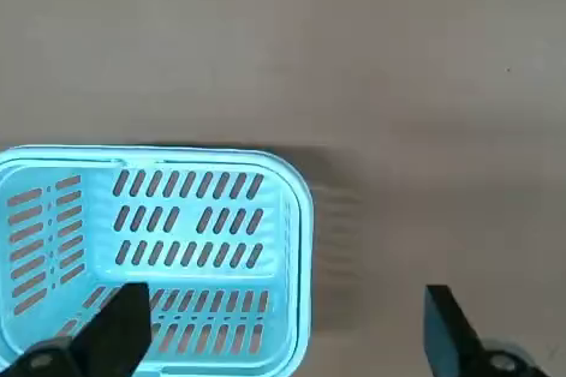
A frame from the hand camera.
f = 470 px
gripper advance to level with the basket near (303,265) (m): 0.267
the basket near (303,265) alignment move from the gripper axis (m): left: 0.007, then down: 0.100
